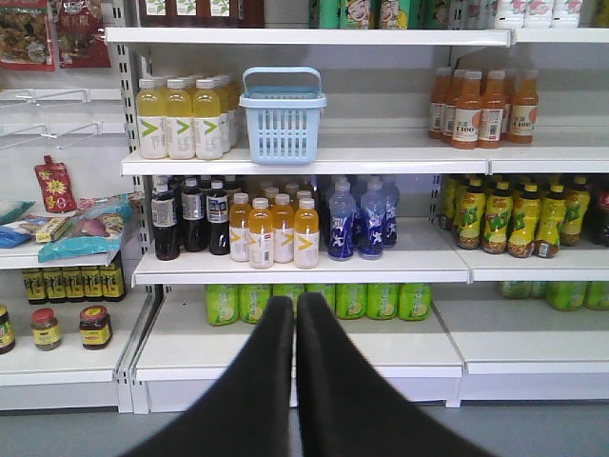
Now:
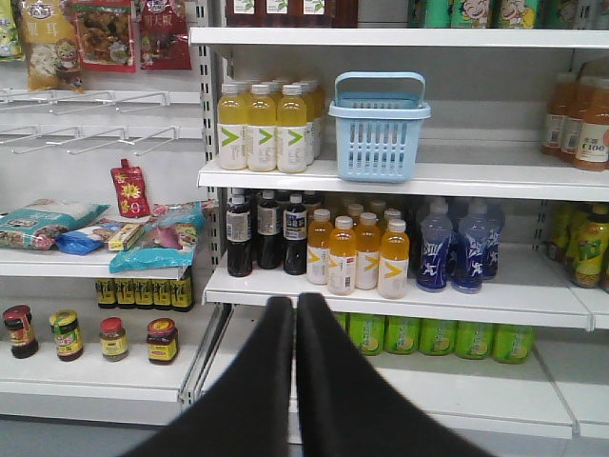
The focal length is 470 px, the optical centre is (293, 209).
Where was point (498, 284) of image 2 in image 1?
[396, 250]
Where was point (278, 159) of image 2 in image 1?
[196, 147]
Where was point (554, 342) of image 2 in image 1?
[450, 300]
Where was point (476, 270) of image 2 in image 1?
[376, 239]
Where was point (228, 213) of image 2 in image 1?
[153, 201]
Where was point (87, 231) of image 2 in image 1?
[13, 226]
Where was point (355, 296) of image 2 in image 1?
[274, 269]
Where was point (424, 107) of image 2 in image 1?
[321, 97]
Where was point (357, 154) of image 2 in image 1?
[266, 140]
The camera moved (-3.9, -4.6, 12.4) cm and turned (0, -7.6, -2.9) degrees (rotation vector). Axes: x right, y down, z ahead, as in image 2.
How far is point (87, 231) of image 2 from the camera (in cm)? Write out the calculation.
Match in image 1: (13, 226)
Lens distortion: small
Corrected for the turn = (13, 226) rotated by (0, 7.6, 2.9) degrees = (91, 213)
Disparity in y = 213 - 231 = -18 px
Pixels from centre = 213 - 209 = 4 px
Depth = (focal length * move down - pixels from centre * move ahead) / disparity = (470 * (-4.6) - 4 * 12.4) / (-18) = (-2162 - 49.6) / (-18) = -2211.6 / (-18) = 122.9 cm
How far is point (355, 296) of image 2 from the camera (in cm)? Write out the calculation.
Match in image 1: (274, 269)
Lens distortion: small
Corrected for the turn = (274, 269) rotated by (0, 7.6, 2.9) degrees = (333, 270)
Disparity in y = 270 - 296 = -26 px
Pixels from centre = 270 - 209 = 61 px
Depth = (focal length * move down - pixels from centre * move ahead) / disparity = (470 * (-4.6) - 61 * 12.4) / (-26) = (-2162 - 756.4) / (-26) = -2918.4 / (-26) = 112.2 cm
